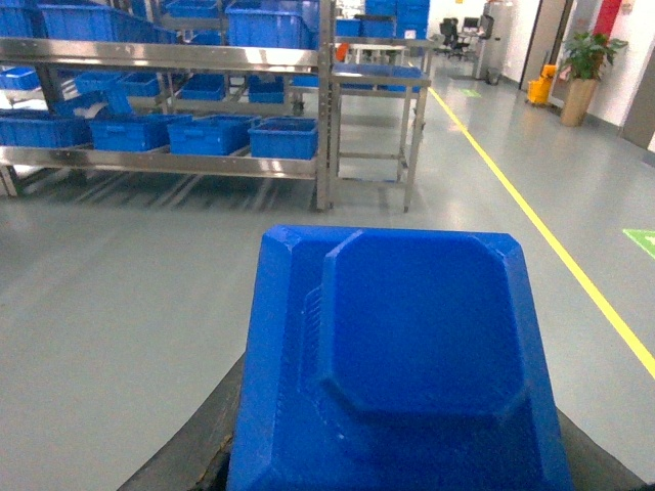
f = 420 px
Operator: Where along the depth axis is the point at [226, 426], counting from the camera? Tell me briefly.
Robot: It's roughly 2.6 in from the lens.
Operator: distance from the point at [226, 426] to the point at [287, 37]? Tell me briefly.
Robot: Around 85.0 in, point to point.
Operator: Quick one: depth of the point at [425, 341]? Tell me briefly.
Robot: It's 2.5 in away.
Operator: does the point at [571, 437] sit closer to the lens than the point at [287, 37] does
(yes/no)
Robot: Yes
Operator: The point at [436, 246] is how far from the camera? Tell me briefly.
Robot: The point at [436, 246] sits about 2.6 in away.
